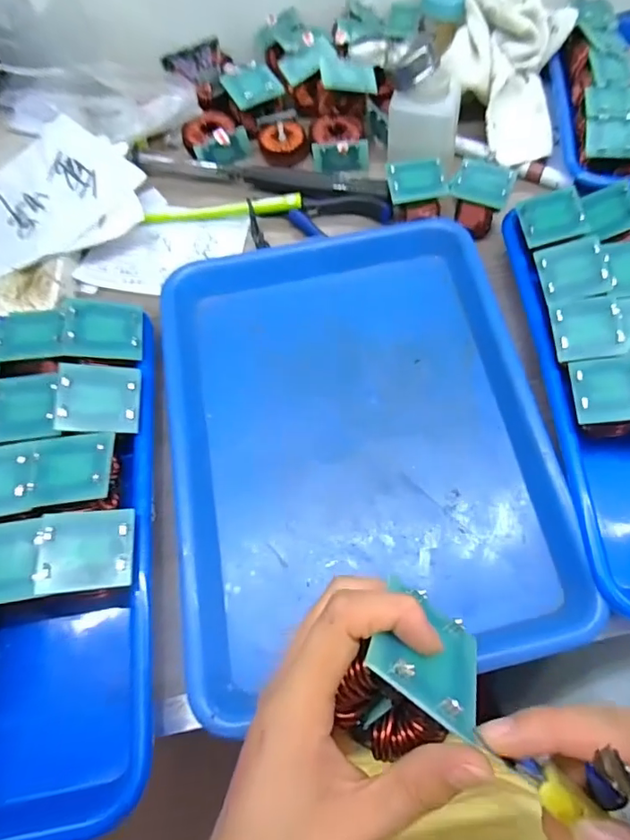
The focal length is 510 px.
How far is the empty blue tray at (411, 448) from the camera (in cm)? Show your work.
Edge pixels: (368, 230), (482, 669)
Physical size ~ 32.3 cm
Apparent size = sqrt((482 - 368)**2 + (669 - 230)**2) = 454 px
Depth = focal length * physical size / apparent size = 510 * 32.3 / 454 = 36.3 cm
